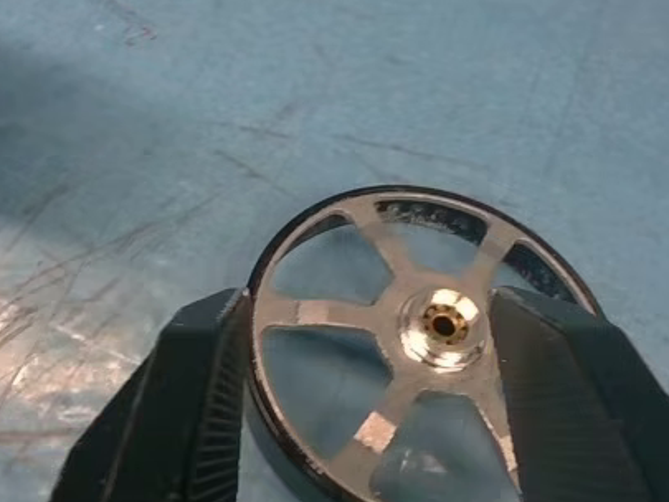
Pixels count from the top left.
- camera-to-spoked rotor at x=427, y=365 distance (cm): 15.1
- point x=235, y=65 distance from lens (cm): 19.8
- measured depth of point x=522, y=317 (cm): 9.3
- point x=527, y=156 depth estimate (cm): 19.4
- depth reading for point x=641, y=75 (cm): 21.0
